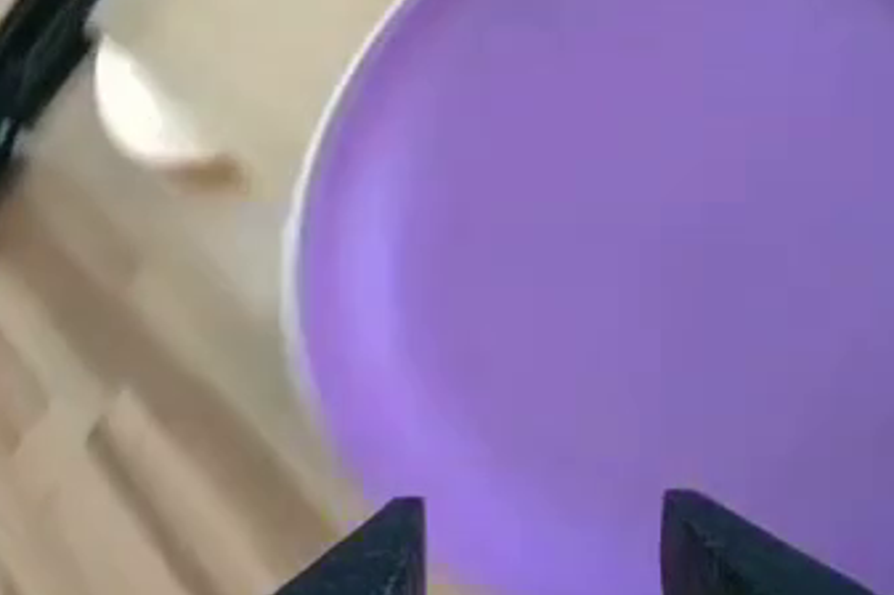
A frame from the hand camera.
the purple plate at <781, 235> fingertip range - 12.0 cm
